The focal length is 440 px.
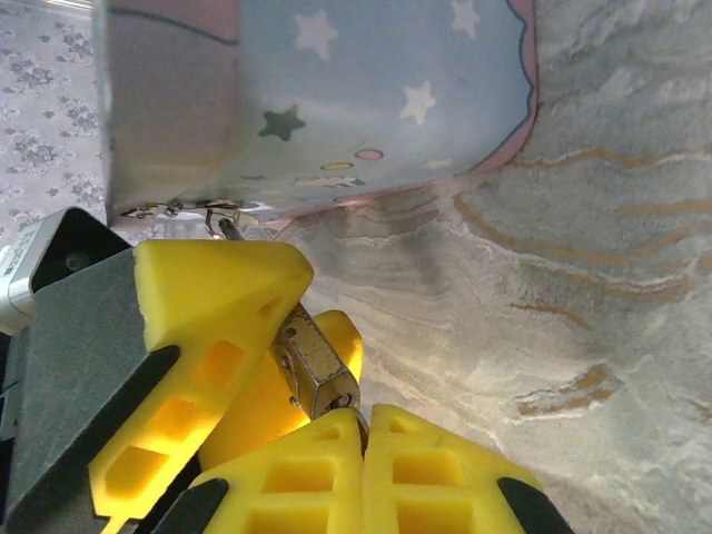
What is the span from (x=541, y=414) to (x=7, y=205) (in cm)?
74.2

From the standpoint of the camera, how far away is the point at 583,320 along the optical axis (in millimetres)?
79

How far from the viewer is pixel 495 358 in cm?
9.8

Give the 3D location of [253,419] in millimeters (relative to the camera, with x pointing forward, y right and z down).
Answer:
(115, -28, 40)

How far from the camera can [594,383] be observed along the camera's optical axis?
7.8cm

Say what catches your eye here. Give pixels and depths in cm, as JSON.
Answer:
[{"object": "key", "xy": [359, 418], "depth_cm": 8.6}]

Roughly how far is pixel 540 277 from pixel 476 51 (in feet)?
0.144

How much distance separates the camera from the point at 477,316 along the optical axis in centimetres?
10.2

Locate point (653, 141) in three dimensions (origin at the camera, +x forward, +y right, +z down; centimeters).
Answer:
(6.7, 4.6, -2.0)

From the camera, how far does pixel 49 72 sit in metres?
0.640

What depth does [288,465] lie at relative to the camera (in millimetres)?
71

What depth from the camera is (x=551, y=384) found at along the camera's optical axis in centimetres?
8.5

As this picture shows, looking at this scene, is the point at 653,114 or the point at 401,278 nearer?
the point at 653,114

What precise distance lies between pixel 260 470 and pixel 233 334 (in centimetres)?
3.1

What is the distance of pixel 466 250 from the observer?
0.340ft

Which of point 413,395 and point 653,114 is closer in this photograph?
point 653,114

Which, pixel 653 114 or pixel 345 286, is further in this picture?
pixel 345 286

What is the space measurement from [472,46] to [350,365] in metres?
0.082
